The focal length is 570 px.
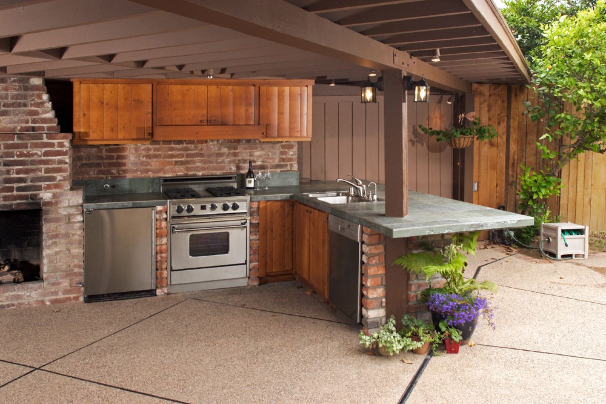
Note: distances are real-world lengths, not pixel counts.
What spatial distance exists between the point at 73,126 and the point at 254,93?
72.3 inches

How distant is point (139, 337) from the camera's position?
14.4 ft

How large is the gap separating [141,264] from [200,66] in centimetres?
194

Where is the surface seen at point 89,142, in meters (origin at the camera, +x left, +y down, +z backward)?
(2.08, -0.59, -5.56)

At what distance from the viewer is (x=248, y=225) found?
5.69 m

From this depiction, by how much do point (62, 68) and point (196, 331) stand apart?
7.84ft

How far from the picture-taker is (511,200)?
780 cm

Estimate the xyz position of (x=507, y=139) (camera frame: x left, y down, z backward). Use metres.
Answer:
(-2.75, -0.85, -7.66)

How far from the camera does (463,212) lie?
4.45 meters

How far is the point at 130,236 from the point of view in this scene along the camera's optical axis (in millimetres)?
5293

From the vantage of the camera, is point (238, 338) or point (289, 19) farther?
point (238, 338)

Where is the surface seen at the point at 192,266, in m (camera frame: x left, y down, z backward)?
(1.08, 0.63, -5.56)

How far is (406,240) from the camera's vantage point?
13.9ft

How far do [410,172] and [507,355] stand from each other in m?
3.77

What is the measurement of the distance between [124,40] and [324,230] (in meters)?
2.30

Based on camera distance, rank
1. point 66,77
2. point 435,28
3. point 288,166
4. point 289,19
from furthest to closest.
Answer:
point 288,166 > point 66,77 > point 435,28 > point 289,19

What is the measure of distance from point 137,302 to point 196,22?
306 cm

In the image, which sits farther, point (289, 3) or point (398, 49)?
point (398, 49)

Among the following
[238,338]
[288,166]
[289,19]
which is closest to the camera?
[289,19]

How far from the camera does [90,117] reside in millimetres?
5559

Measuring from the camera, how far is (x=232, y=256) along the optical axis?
5695 millimetres

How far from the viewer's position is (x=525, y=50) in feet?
28.3

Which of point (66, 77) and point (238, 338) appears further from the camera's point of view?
point (66, 77)
